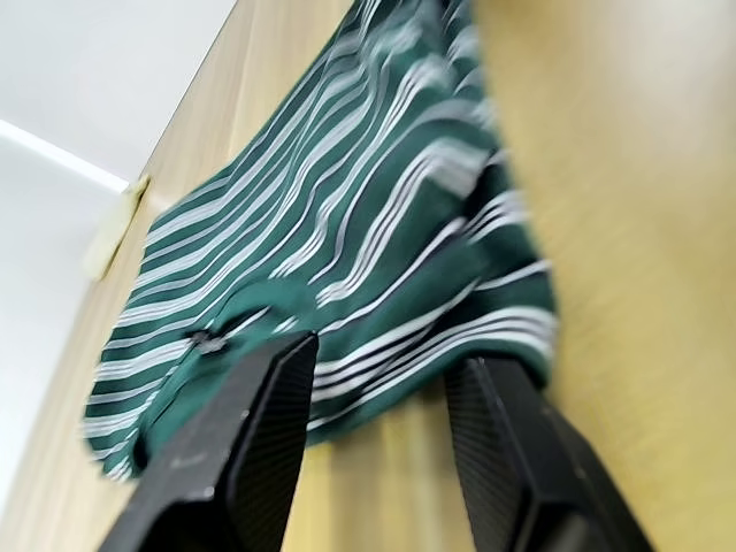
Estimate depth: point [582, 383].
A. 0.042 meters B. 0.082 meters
B.
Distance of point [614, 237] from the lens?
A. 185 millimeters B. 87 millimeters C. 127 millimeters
B.
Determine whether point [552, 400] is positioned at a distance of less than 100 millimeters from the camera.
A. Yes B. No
A.
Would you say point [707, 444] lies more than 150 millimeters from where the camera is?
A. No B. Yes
A.
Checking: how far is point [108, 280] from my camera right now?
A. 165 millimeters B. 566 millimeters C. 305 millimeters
B.
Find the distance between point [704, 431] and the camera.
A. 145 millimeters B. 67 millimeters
B.
